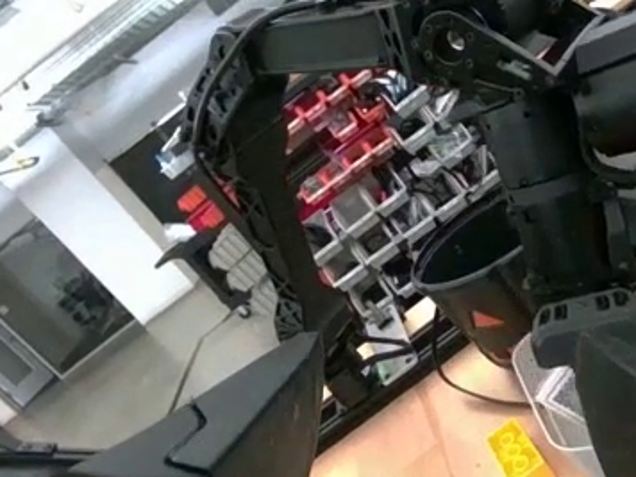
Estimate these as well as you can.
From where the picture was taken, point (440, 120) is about 2167 mm away.
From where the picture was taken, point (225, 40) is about 423 mm away.
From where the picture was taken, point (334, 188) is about 2274 mm away.
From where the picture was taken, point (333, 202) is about 2314 mm away.
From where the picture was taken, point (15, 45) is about 4243 mm away.
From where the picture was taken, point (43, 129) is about 5018 mm away.
